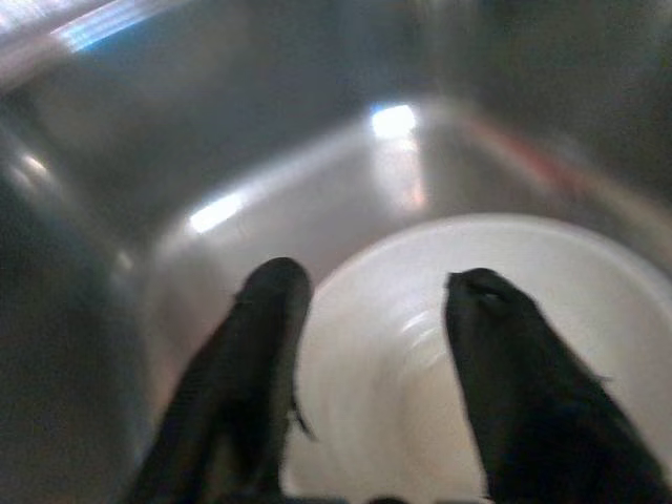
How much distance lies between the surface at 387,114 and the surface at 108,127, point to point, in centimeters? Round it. Just about 20 cm.
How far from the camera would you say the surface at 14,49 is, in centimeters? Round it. The depth is 25 cm.
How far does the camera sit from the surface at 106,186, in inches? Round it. 10 in.
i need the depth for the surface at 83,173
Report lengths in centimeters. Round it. The camera is 24 cm from the surface at 83,173.
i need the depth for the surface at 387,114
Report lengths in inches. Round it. It's roughly 13 in from the lens.
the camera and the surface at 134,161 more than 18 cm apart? Yep
